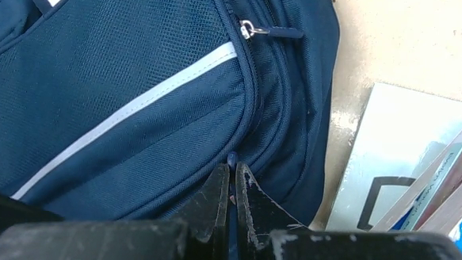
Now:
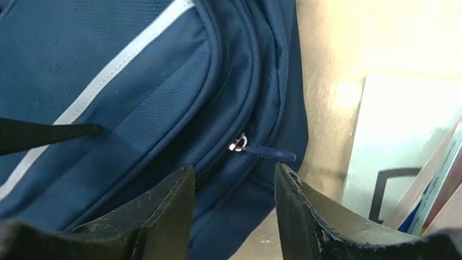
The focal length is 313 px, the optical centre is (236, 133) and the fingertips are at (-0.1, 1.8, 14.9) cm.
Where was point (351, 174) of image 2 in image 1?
[346, 180]
